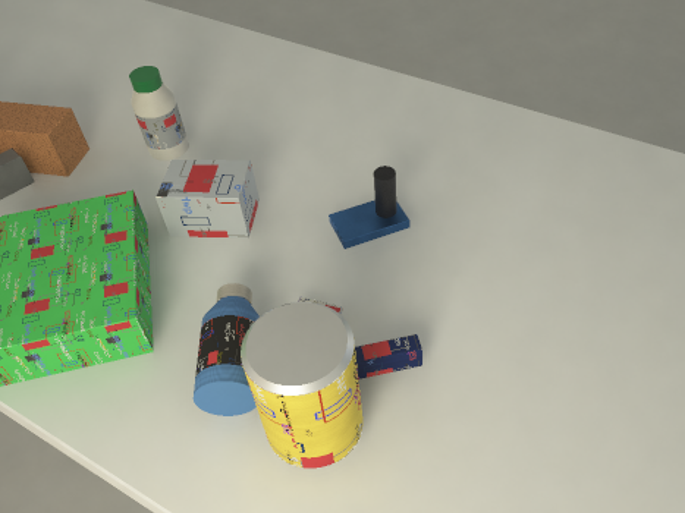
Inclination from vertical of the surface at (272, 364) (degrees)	90
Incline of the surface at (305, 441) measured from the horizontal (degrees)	90
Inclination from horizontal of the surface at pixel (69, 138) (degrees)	90
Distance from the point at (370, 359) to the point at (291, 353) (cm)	11.1
